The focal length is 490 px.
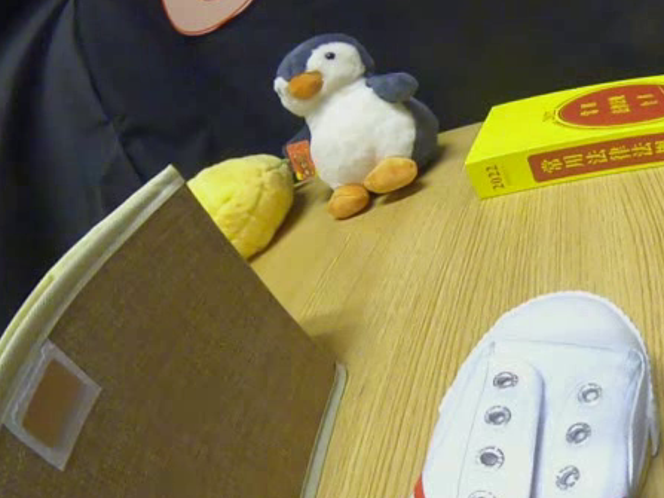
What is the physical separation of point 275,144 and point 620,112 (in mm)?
693

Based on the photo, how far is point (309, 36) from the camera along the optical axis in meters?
0.772

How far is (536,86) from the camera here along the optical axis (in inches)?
25.28

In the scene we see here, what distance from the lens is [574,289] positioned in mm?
256

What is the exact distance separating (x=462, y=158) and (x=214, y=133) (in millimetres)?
647

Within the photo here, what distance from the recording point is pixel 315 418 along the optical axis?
0.266 m

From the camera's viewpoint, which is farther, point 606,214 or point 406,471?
point 606,214

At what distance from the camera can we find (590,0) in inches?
20.85

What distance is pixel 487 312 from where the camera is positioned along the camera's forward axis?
0.920 feet

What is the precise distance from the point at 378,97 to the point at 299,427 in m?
0.382

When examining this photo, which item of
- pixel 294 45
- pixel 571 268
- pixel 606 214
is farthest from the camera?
pixel 294 45

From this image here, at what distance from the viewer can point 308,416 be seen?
0.860ft

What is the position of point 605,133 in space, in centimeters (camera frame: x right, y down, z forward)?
(20.3, -11.7, 34.2)

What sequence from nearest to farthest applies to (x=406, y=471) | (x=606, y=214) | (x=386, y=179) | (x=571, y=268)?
(x=406, y=471) < (x=571, y=268) < (x=606, y=214) < (x=386, y=179)

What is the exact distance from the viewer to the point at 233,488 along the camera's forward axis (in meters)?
0.199

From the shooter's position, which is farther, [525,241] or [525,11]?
[525,11]

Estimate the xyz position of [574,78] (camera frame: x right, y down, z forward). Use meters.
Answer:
(0.301, -0.296, 0.605)

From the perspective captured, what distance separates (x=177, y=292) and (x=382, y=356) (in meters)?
0.145

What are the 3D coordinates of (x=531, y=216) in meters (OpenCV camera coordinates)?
(0.151, -0.031, 0.357)

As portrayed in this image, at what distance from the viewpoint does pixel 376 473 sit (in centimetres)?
22.1

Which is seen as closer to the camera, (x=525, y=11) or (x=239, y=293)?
(x=239, y=293)

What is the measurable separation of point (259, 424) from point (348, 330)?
13.4 cm

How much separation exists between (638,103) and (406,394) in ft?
1.194
